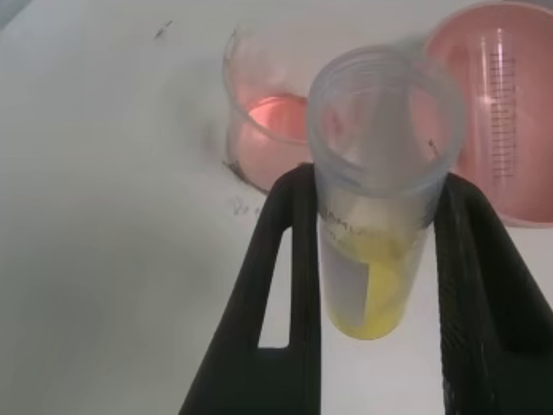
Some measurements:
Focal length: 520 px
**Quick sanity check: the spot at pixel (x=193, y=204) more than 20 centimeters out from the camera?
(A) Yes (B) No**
A

